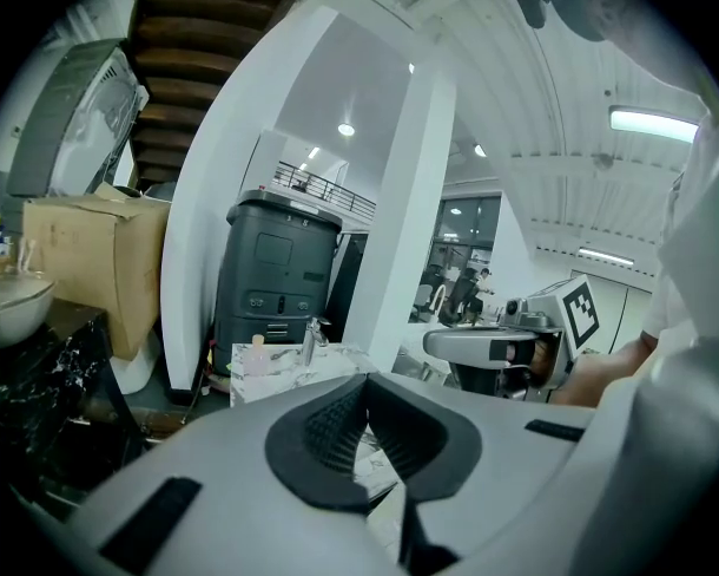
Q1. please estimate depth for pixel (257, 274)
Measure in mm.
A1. Approx. 741 mm.

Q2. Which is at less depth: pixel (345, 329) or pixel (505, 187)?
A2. Pixel (345, 329).

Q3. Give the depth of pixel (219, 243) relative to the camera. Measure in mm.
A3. Approx. 1097 mm.

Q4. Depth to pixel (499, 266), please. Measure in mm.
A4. Approx. 4372 mm.

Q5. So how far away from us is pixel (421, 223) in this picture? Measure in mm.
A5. Approx. 772 mm.

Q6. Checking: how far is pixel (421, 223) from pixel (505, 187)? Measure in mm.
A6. Approx. 2177 mm.

